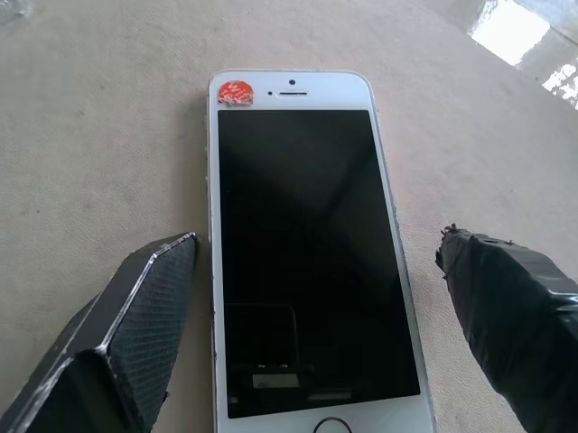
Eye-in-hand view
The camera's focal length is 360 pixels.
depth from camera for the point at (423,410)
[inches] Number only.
3.6

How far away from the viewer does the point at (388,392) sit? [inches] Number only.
3.6

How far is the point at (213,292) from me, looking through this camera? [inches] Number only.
3.7

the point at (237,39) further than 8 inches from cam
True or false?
False.

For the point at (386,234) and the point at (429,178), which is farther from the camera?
point at (429,178)

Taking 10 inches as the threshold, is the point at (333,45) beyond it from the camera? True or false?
False.

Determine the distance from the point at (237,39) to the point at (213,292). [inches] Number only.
4.0

